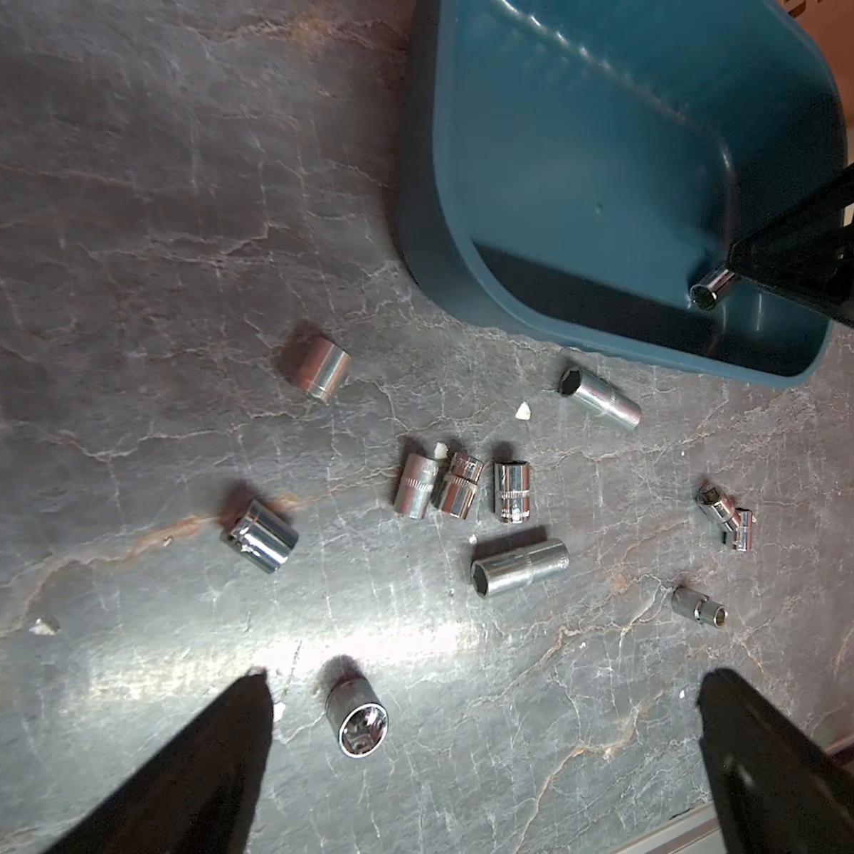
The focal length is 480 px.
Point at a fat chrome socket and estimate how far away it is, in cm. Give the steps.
Position in the image: (512, 472)
Edge pixels: (511, 462), (513, 522)
Span in pixels = √((513 − 511)² + (522 − 462)²) = 60 px
Actual span ≈ 2.6 cm
Depth = focal length × actual span / span in pixels = 480 × 2.6 / 60 = 20.8 cm
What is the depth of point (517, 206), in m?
0.228
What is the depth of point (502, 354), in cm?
23.1
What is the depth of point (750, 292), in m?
0.298
